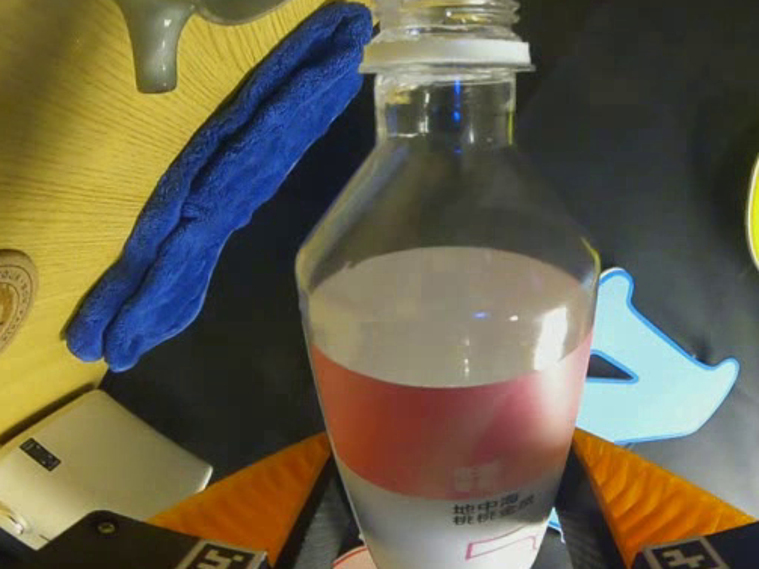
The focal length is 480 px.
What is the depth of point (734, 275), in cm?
50.7
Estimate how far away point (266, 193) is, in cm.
41.0
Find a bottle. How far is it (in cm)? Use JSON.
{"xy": [448, 260], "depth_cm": 7.4}
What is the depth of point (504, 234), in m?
0.08
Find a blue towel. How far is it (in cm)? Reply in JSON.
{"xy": [246, 147], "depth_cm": 30.9}
